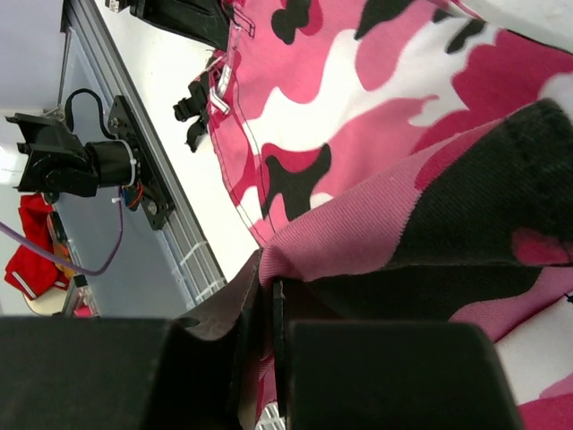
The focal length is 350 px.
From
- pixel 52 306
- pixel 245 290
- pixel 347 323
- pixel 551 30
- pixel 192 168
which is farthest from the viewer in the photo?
pixel 52 306

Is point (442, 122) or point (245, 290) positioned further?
point (442, 122)

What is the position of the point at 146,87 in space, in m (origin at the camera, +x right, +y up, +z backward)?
(-0.182, 0.172, -0.451)

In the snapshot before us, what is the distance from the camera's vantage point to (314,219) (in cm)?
11.4

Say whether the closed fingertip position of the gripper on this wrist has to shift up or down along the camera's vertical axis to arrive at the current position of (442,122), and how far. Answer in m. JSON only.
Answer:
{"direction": "up", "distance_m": 0.070}

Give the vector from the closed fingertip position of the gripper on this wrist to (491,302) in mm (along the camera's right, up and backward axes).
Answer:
(103, -22, -14)

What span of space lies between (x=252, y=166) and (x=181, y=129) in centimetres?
17.1

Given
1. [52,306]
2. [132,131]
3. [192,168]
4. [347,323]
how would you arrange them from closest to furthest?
[347,323]
[192,168]
[132,131]
[52,306]

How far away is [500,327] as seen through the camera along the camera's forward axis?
16.6cm

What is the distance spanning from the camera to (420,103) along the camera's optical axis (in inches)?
7.63

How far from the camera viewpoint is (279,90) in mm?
249

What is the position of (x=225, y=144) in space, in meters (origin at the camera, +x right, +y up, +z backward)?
(-0.054, 0.067, -0.309)

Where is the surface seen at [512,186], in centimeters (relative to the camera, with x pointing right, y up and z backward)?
(6.5, 1.0, -10.0)

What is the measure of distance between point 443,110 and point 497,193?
104mm

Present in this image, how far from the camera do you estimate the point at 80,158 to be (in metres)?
0.409

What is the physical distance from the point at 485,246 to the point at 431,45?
125mm

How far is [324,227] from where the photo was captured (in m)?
0.112

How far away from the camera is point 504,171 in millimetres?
101

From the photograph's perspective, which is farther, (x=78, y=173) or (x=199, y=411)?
(x=78, y=173)

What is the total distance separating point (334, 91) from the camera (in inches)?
8.84

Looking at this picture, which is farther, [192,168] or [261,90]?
[192,168]

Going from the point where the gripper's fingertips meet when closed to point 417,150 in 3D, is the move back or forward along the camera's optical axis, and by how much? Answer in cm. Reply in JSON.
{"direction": "forward", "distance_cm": 5.4}

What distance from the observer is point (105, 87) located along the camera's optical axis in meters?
0.550

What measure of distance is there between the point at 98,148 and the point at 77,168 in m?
0.052

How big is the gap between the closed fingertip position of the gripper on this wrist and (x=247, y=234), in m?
0.210

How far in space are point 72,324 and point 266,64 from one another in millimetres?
250

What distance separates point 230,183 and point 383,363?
28.5 cm
